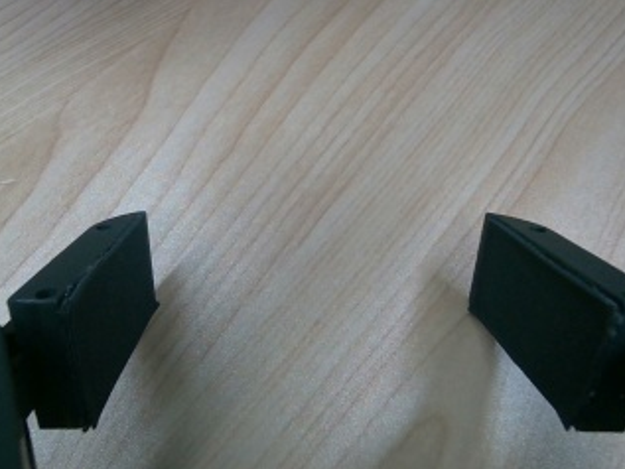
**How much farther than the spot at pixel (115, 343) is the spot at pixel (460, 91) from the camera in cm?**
~6.8 centimeters

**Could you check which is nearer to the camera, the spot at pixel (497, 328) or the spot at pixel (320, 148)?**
the spot at pixel (497, 328)

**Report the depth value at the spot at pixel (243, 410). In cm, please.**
~9.1 centimeters

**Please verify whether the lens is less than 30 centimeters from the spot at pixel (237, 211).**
yes

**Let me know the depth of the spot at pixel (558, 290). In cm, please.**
~7.2 centimeters

